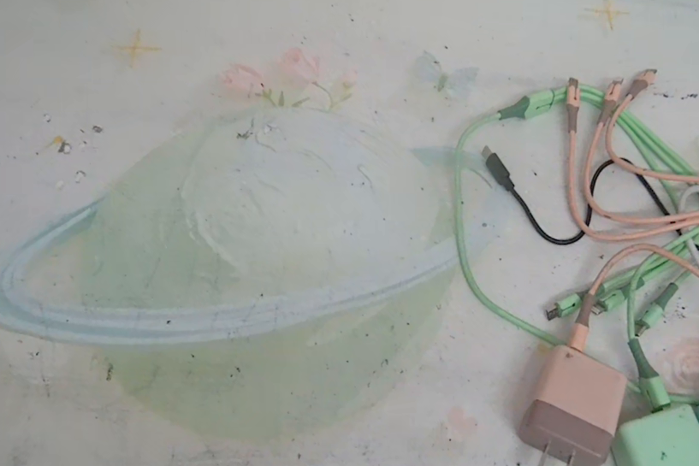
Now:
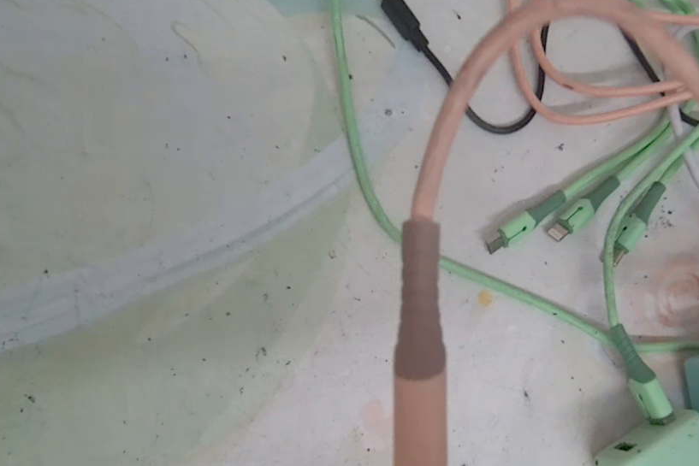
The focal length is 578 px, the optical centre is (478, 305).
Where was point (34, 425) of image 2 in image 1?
[237, 386]
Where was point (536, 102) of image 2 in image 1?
[585, 227]
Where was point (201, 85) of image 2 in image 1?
[370, 199]
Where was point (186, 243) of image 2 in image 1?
[347, 288]
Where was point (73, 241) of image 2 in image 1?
[280, 279]
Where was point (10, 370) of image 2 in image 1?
[229, 350]
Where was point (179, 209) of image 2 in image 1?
[346, 268]
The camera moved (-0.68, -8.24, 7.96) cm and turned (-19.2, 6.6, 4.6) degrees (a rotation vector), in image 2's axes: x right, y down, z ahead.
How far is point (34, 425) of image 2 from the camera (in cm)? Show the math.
Same point in image 1: (237, 386)
Lens distortion: small
Corrected for the turn = (237, 386) rotated by (19.2, -6.6, -4.6) degrees = (153, 213)
Shift in y = 213 − 425 = -212 px
Pixels from centre = 213 − 305 = -92 px
Depth = (focal length × move down − pixels from centre × move ahead) / shift = (578 × (-8.24) − (-92) × 7.96) / (-212) = (-4762.72 − (-732.32)) / (-212) = -4030.4 / (-212) = 19.0 cm
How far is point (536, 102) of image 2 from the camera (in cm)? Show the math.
Same point in image 1: (585, 227)
Lens distortion: small, but non-square pixels can throw off triangulation
Depth by eye ≈ 23.8 cm
